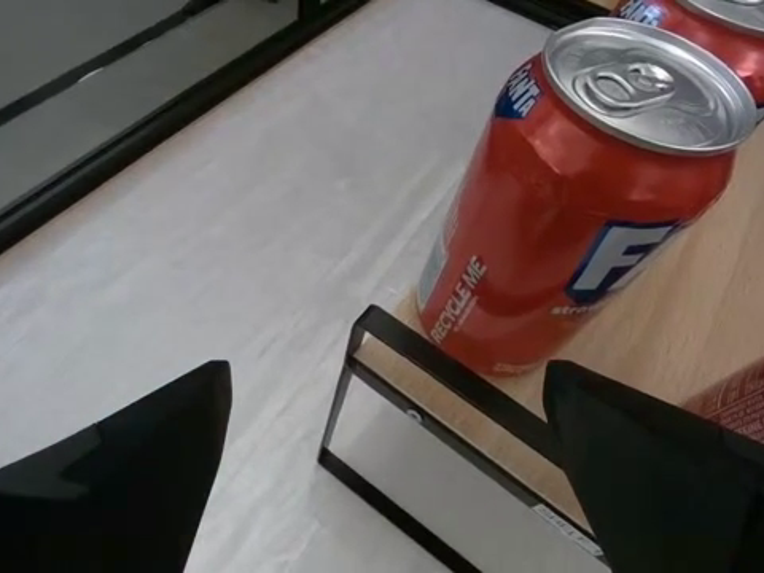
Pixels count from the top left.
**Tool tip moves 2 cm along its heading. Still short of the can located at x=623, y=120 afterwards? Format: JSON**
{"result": true}

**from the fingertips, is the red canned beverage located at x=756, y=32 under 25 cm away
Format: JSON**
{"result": true}

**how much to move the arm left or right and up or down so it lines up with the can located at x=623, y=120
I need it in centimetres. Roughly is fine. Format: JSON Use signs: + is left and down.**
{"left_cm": -6, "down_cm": -5}

